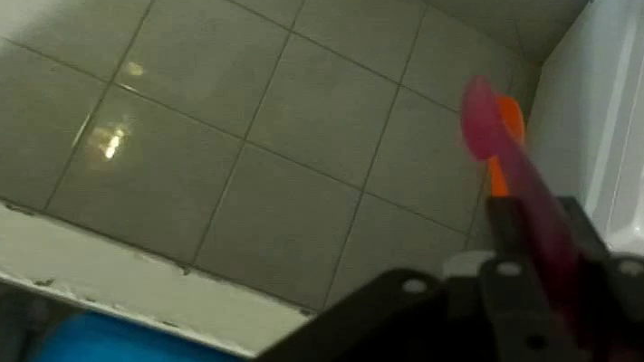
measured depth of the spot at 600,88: 399mm
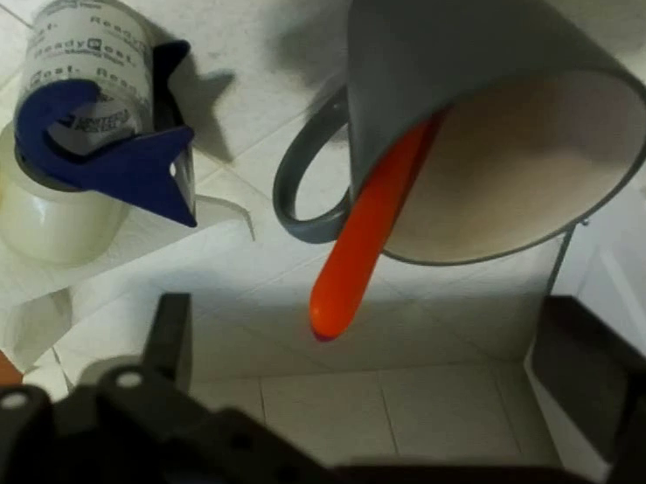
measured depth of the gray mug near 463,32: 206mm
